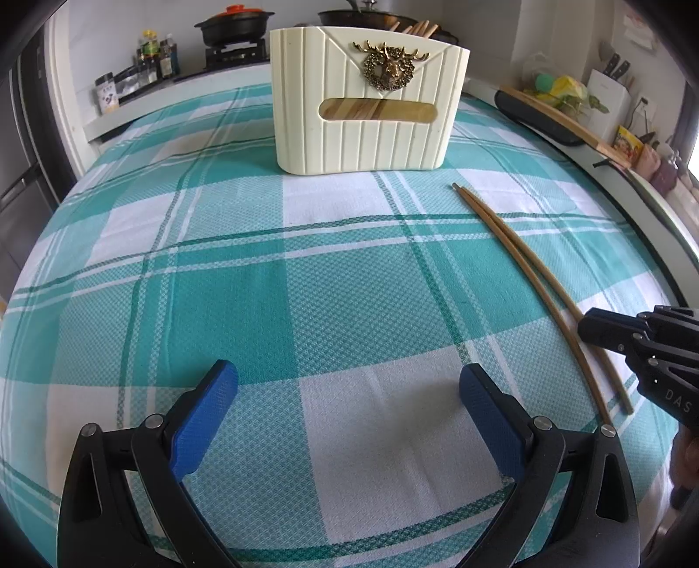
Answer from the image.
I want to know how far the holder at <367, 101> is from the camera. Approx. 16.5 centimeters
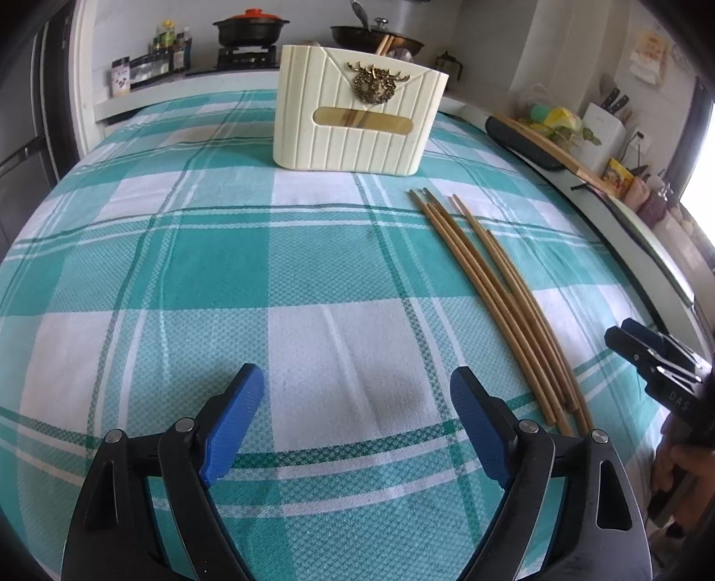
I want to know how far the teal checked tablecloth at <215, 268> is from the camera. Approx. 15.3 centimeters
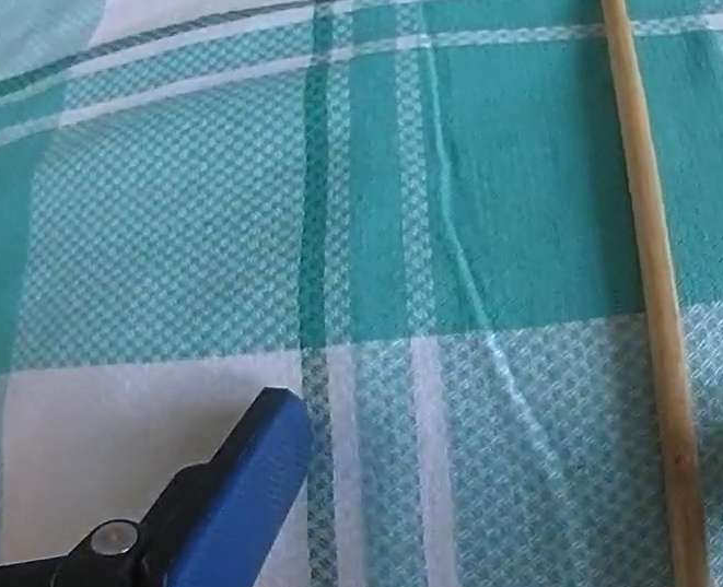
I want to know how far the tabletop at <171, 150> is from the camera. Approx. 16.1 centimeters
